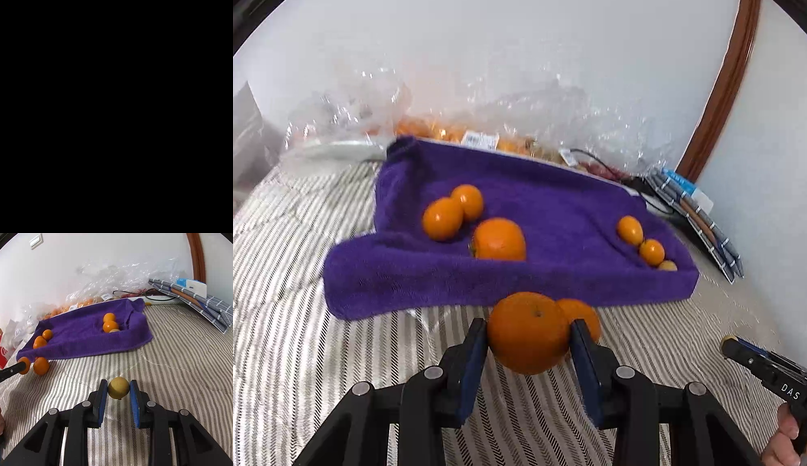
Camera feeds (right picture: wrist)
camera-to-big orange at (528, 332) distance (inches):
4.0
closer to camera (the purple towel at (553, 206) vs the spot at pixel (587, 104)):
purple towel at (553, 206)
the purple towel at (553, 206) → the big orange at (528, 332) length (inches):
8.9
measured depth of the spot at pixel (501, 62) (inches):
15.2
dist the spot at pixel (445, 235) to the spot at pixel (344, 331) (inches):
4.2
camera-to-spot at pixel (445, 235) distance (inches):
7.5
the spot at pixel (397, 312) vs the spot at pixel (642, 125) nearer:
spot at pixel (397, 312)
camera-nearest of the spot at pixel (723, 196) and the spot at pixel (344, 331):
spot at pixel (344, 331)
